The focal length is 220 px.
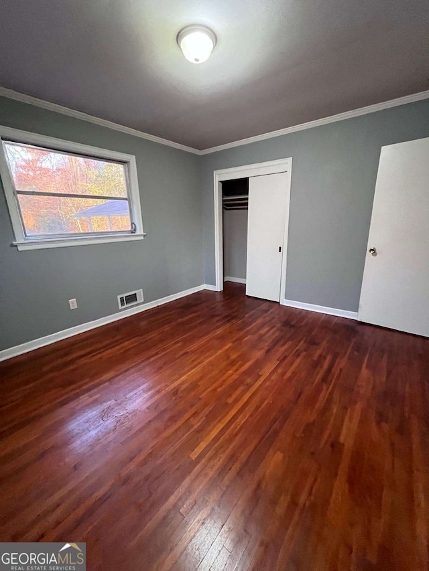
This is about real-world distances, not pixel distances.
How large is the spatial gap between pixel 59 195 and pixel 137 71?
5.01 ft

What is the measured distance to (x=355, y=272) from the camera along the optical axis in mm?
2959

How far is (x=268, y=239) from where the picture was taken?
3.69m

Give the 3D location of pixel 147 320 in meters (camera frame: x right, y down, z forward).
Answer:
(-0.98, 0.50, 3.24)

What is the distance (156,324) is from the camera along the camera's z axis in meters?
3.10

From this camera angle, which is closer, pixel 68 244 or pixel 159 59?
pixel 159 59

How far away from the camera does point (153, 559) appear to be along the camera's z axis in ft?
3.01

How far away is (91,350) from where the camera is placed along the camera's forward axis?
2.49m

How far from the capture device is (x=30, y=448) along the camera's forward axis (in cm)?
140

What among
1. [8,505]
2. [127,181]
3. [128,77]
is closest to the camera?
[8,505]

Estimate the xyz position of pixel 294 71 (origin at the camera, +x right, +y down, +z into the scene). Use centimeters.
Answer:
(68, -182, 190)

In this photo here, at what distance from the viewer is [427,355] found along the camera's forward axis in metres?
2.28

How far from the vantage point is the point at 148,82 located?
79.7 inches

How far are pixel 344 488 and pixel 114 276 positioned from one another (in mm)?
3105

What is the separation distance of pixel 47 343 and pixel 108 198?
1958mm

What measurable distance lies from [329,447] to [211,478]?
2.43 ft

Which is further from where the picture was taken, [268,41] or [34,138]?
[34,138]

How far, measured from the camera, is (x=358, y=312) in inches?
118

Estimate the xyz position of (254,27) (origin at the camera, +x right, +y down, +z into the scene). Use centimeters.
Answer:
(26, -170, 147)

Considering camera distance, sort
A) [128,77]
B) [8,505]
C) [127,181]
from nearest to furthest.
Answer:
[8,505], [128,77], [127,181]

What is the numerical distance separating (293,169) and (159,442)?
352 cm

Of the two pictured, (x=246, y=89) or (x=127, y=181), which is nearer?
(x=246, y=89)

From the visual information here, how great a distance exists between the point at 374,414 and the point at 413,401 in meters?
0.40
